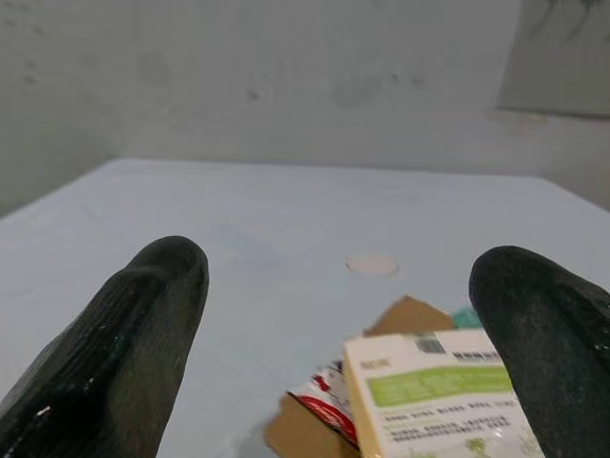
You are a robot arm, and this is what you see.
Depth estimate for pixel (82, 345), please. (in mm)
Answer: The camera sees pixel (82, 345) at a depth of 61 millimetres.
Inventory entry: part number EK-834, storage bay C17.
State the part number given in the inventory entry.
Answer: The part number is EK-834.
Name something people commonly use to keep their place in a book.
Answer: A bookmark
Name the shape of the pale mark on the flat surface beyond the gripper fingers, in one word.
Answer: Round
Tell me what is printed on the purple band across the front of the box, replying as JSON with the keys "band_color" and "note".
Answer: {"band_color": "green", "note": "The band on the box is green, not purple, and its pale lettering is too blurry to read."}
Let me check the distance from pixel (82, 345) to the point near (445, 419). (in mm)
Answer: The 3D distance between pixel (82, 345) and the point near (445, 419) comes to 159 millimetres.
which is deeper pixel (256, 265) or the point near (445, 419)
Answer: Ranking pixel (256, 265) and the point near (445, 419) by depth, the farther comes out as pixel (256, 265).
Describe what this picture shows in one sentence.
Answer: Two dark gripper fingers reach over a white surface where a printed box lies with pieces of brown cardboard and a red and white wrapper, in front of a marked, pale wall.
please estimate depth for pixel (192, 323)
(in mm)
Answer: In this image, the depth of pixel (192, 323) is roughly 95 millimetres.
